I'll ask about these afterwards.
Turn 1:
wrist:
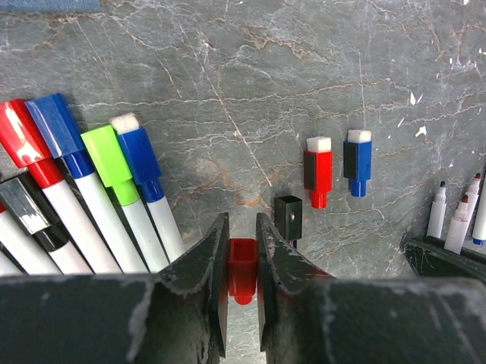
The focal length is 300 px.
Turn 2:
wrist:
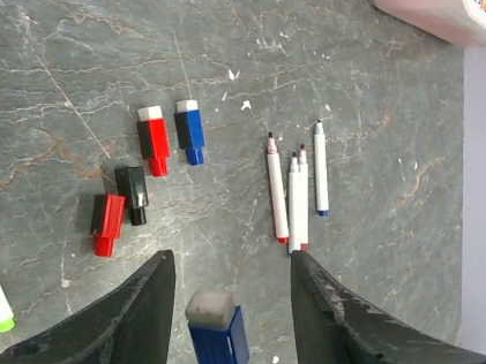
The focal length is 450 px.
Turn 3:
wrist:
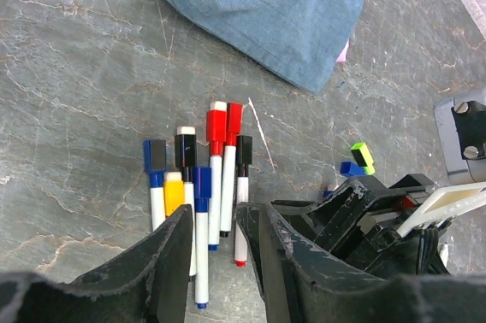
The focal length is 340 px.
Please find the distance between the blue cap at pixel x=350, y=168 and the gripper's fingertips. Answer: 21.9 cm
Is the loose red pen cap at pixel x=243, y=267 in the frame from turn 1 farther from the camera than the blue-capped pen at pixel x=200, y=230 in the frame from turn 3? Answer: Nope
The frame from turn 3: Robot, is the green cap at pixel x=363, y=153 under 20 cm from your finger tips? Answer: Nope
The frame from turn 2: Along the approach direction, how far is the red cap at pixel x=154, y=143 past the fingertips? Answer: 11.0 cm
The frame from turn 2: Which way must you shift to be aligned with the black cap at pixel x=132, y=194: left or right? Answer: Left
